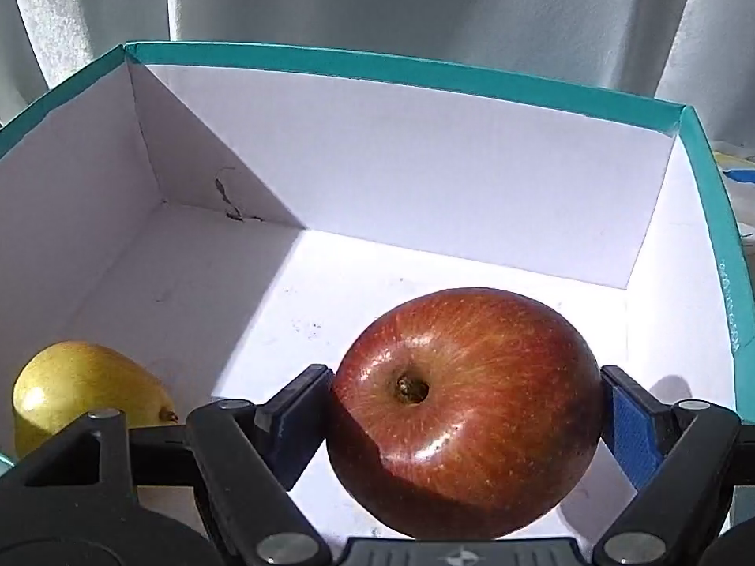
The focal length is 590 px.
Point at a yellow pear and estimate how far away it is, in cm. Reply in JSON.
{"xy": [69, 380], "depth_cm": 16.9}
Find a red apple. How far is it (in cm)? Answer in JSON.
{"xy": [463, 422], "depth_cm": 10.9}
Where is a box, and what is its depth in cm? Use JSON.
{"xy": [214, 212], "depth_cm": 32.8}
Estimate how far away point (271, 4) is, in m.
0.35
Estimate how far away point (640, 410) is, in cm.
10.6
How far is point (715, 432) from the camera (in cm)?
8.3
